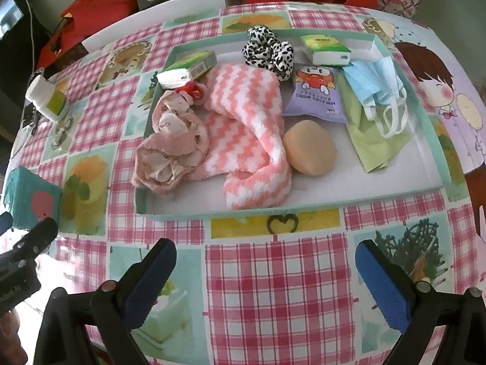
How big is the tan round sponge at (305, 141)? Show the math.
Actual size ≈ 4.9 cm
Endpoints: (296, 123), (323, 175)
Apparent size = √((323 - 296)² + (175 - 123)²) = 59 px
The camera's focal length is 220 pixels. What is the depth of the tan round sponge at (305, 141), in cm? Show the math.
Distance from the camera = focal length × actual size / apparent size = 220 × 4.9 / 59 = 18.3 cm
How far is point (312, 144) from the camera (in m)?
0.174
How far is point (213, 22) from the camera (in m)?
0.302
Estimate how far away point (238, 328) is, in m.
0.146
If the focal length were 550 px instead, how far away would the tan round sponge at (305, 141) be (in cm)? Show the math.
Distance from the camera = focal length × actual size / apparent size = 550 × 4.9 / 59 = 45.7 cm
